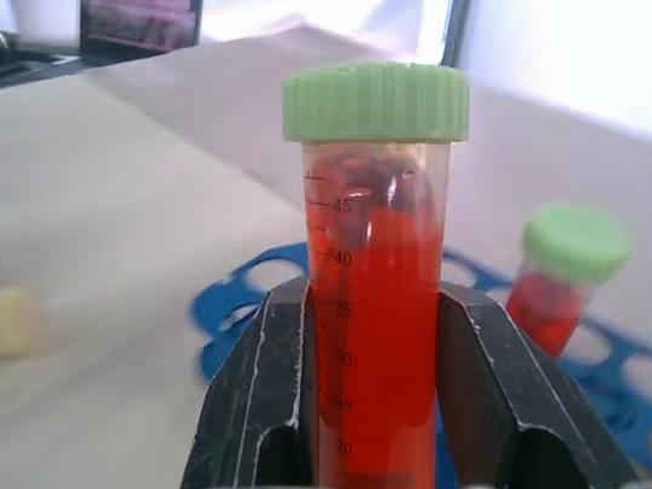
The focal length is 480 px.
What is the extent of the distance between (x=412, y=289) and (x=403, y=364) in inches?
0.55

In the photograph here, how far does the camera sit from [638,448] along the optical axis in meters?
0.185

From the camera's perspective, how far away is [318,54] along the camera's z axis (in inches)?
29.57

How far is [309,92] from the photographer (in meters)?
0.076

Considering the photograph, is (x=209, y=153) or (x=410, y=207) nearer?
(x=410, y=207)

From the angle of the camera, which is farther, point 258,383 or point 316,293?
point 316,293

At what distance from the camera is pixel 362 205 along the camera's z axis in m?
0.079

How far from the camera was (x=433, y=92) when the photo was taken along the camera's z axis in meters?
0.073

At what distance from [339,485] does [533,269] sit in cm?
12.0

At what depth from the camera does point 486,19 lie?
2.918ft

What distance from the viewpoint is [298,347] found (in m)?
0.069

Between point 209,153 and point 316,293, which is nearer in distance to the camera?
point 316,293

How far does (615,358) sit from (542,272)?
0.077 metres

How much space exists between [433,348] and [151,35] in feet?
3.574

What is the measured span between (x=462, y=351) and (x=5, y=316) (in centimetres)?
23.7

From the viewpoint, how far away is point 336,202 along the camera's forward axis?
0.266 ft

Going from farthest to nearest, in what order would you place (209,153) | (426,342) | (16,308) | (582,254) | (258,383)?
(209,153), (16,308), (582,254), (426,342), (258,383)

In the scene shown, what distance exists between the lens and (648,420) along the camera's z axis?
0.629ft

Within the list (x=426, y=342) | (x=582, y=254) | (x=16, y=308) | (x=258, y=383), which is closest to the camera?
(x=258, y=383)

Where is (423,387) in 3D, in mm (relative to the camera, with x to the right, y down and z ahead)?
(18, 27, 89)

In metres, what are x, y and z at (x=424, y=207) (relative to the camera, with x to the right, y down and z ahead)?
(0.017, -0.006, 0.080)

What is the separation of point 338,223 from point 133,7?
109.1cm

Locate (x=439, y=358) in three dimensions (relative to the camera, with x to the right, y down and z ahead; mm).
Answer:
(22, 22, 91)
